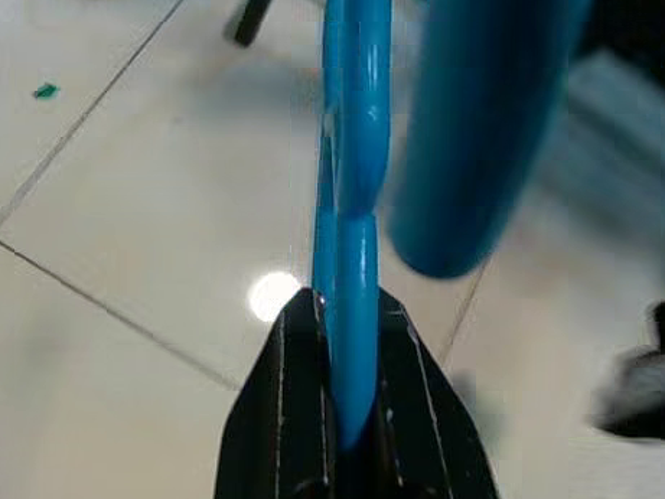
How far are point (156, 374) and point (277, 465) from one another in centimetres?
67.9

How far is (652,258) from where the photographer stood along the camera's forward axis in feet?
3.158

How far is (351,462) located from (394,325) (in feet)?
0.068

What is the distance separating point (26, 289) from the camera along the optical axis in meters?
0.676

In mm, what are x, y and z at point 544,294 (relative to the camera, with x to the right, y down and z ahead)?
(305, 65, 874)

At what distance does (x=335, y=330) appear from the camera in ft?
0.246

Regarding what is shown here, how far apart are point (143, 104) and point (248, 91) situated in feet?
0.485

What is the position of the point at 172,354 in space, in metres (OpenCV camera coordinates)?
(-0.194, 0.126, 0.710)

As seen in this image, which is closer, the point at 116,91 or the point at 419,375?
the point at 419,375

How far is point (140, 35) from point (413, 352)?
0.823 metres

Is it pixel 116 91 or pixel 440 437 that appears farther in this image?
pixel 116 91

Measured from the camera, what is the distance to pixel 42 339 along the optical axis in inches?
26.32

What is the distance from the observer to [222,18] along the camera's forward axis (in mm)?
838

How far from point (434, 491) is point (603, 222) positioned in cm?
97.8

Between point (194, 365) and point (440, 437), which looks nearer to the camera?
point (440, 437)

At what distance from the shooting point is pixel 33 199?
694 mm

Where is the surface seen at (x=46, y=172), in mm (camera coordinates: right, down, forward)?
(-353, -96, 705)

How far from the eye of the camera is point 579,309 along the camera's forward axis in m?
0.886

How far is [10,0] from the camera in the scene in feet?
2.424

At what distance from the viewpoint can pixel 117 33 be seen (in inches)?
30.73

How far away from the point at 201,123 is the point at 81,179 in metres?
0.175
